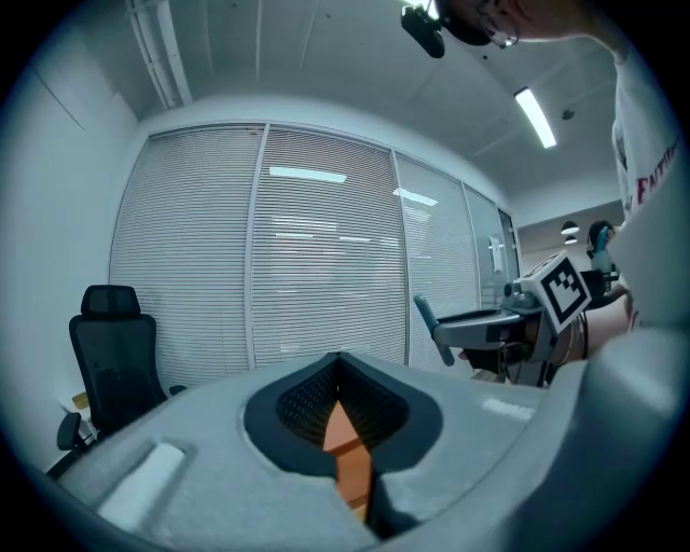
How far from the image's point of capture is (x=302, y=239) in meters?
0.97

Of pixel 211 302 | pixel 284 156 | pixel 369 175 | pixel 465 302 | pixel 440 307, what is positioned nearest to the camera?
pixel 211 302

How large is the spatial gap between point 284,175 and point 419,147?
1.56m

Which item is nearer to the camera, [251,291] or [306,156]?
[251,291]

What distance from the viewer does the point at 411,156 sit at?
4.458 ft

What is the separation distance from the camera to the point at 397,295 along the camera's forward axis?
3.833 ft

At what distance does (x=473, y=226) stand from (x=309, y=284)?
2024mm

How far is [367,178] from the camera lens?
1.17 m

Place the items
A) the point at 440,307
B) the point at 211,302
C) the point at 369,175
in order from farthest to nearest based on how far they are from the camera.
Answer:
the point at 440,307 → the point at 369,175 → the point at 211,302

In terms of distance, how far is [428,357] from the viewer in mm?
1233

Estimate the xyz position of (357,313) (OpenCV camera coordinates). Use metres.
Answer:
(0.091, 0.260, 1.052)

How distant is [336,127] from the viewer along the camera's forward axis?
3.699ft

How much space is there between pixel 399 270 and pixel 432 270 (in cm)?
37.6

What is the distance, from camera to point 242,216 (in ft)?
2.84

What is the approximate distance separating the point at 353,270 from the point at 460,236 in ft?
4.40

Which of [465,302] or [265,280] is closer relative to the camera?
[265,280]

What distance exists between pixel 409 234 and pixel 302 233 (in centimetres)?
84.0

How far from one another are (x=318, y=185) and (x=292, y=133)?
54.5cm

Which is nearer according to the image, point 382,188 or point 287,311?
point 287,311

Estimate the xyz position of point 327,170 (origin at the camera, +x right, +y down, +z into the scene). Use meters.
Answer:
(-0.119, -0.753, 1.066)

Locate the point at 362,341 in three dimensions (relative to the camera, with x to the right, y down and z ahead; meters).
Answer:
(0.130, 0.456, 1.048)

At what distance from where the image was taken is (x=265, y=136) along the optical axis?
92.7 cm

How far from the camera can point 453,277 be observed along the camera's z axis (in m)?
1.41
